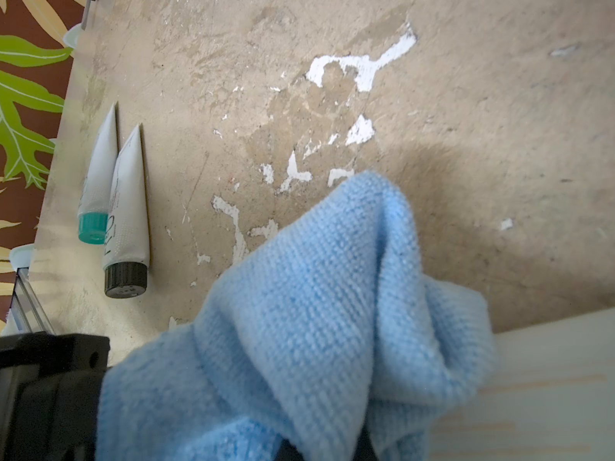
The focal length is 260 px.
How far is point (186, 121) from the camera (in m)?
0.22
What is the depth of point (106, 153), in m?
0.28
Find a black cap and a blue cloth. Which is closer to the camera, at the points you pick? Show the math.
Black cap: at (127, 273), depth ≈ 20.5 cm
Blue cloth: at (333, 300), depth ≈ 7.1 cm
Compare the depths: 7.1 < 20.5
Closer to the camera: blue cloth
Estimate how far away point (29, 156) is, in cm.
45.4
